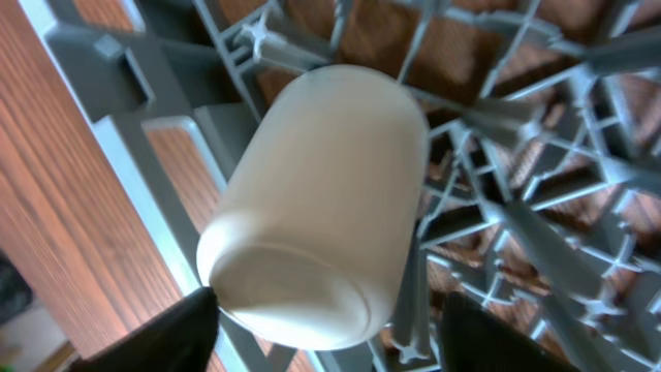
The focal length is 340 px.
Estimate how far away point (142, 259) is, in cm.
24.7
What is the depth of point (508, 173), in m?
0.17
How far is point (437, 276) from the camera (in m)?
0.19
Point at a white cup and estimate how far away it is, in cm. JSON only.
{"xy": [304, 246], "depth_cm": 8.7}
